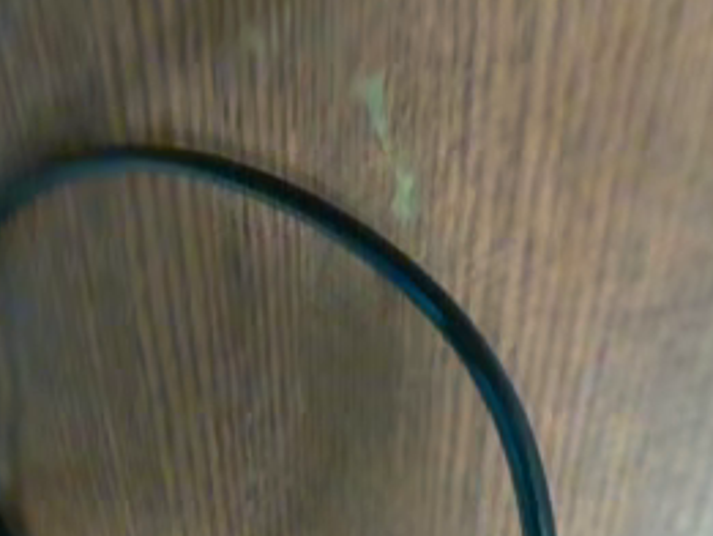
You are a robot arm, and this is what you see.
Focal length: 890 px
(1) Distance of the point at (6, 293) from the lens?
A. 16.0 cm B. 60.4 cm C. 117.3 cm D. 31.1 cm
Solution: A
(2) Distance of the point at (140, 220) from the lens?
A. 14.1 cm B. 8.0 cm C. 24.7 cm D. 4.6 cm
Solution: A
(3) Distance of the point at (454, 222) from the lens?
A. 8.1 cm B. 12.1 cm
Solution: B
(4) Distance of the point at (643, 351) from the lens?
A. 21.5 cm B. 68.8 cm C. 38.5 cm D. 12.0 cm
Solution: D
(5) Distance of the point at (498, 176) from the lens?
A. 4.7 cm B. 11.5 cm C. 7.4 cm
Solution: B
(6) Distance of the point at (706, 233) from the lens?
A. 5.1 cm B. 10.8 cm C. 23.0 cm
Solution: B
